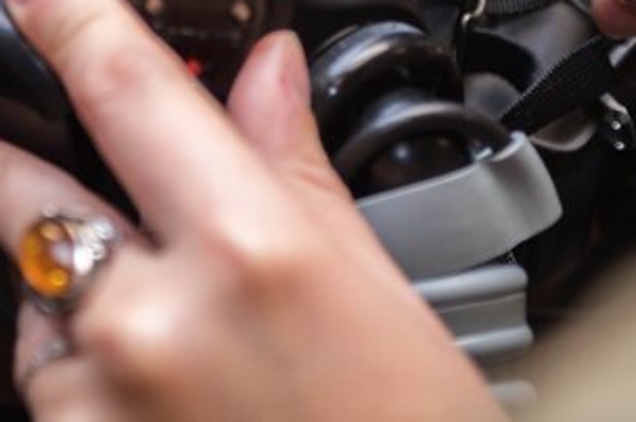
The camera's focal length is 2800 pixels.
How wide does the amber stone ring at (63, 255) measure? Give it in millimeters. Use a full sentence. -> In reality, the amber stone ring at (63, 255) is 19 millimeters wide.
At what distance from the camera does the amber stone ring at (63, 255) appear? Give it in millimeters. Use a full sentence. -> Seen from the camera, the amber stone ring at (63, 255) lies at a depth of 494 millimeters.
